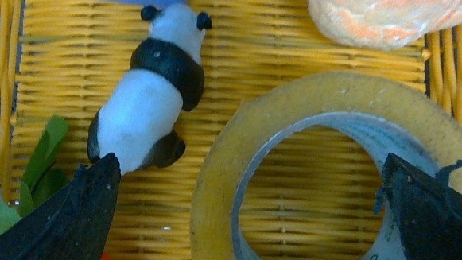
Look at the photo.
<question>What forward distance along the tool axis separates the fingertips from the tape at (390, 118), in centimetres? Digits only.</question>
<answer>1.7</answer>
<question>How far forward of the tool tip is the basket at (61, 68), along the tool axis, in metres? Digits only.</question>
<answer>0.077</answer>
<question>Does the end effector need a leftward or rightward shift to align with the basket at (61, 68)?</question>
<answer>left</answer>
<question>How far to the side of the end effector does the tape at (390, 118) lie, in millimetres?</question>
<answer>right: 51</answer>
